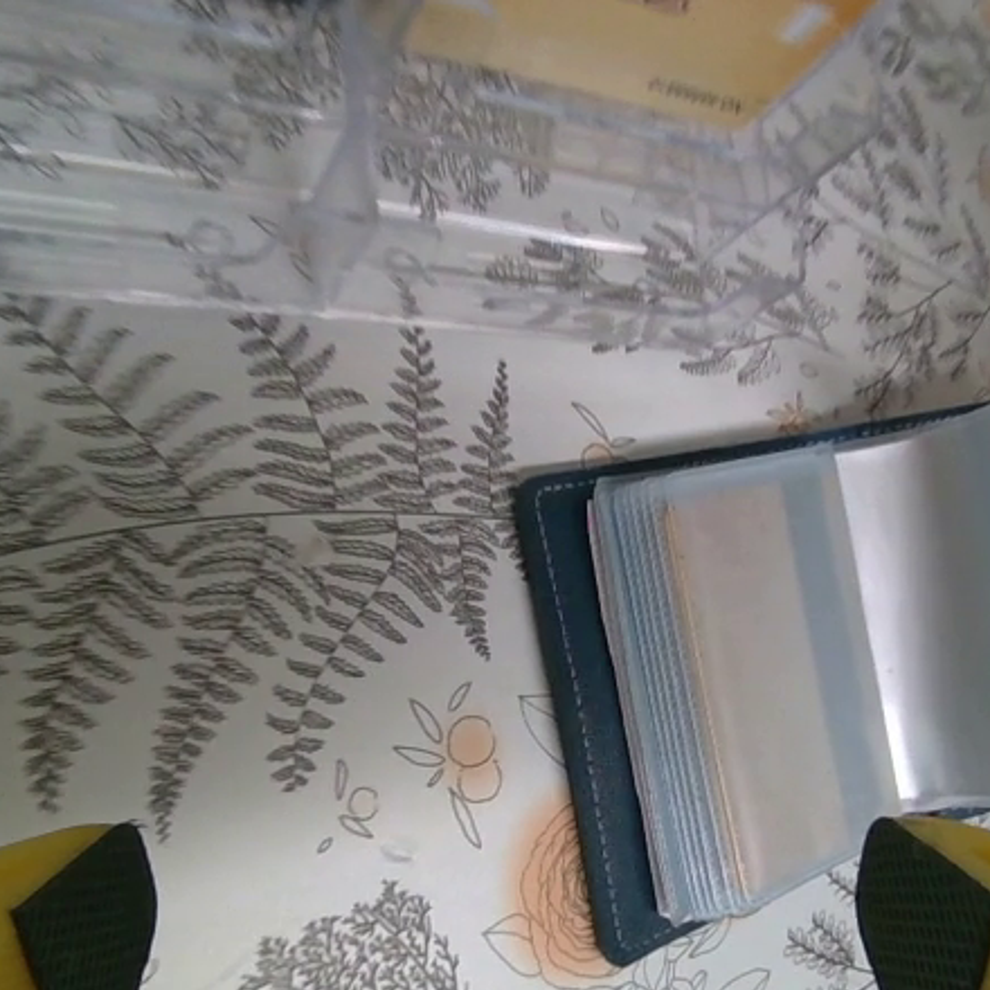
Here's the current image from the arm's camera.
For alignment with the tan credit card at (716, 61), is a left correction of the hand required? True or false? false
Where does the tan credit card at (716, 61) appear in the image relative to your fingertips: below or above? above
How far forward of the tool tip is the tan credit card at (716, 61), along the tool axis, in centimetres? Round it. 12 centimetres
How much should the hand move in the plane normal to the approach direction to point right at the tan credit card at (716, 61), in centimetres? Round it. right: 4 centimetres; up: 8 centimetres
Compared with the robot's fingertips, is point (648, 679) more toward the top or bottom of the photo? top
